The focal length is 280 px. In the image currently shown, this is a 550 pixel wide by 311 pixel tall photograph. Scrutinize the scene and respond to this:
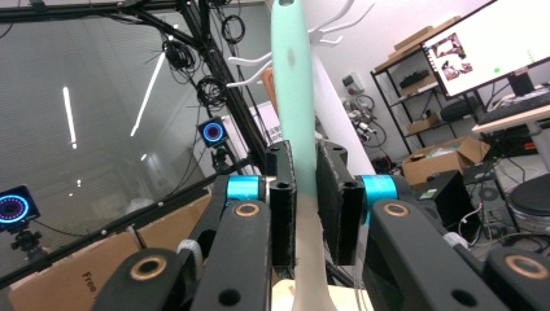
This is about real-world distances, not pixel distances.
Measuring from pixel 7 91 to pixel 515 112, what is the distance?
11.597ft

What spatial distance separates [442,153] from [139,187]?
2.720 meters

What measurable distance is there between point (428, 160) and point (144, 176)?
8.453 ft

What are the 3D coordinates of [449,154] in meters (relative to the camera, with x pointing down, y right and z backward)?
(0.002, 1.397, -2.247)

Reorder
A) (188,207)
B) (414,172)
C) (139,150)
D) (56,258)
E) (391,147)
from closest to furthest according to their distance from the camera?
1. (56,258)
2. (188,207)
3. (414,172)
4. (139,150)
5. (391,147)

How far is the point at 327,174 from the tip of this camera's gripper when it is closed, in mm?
24

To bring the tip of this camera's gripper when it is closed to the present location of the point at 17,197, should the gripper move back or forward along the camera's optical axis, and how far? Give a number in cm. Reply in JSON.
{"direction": "forward", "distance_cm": 84.2}

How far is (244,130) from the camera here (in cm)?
159.2

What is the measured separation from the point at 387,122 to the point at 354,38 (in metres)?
1.013

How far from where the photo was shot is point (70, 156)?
8.081 feet

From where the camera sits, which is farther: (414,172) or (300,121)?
(414,172)

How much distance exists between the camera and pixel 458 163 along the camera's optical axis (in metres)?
2.194

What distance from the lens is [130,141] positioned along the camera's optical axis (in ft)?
8.911

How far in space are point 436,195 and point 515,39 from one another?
2.675ft

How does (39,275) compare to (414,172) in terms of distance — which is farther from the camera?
(414,172)

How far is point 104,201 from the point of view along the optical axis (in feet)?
8.176

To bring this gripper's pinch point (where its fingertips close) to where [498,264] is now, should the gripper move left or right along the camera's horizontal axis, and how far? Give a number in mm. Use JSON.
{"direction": "right", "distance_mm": 30}

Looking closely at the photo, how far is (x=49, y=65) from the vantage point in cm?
255.6

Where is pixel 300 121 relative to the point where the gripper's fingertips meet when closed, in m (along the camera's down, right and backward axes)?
(-0.019, 0.001, 0.005)

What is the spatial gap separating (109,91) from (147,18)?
5.294 ft

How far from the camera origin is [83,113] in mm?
2588

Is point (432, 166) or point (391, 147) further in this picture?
point (391, 147)

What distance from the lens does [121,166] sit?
262.8cm

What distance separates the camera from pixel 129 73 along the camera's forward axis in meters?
2.871

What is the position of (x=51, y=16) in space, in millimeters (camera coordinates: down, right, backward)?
(-626, -1011, -1264)

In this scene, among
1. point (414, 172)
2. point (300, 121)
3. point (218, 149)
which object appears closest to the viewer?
point (300, 121)

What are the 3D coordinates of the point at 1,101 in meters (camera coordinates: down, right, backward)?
(-0.441, -2.274, -2.334)
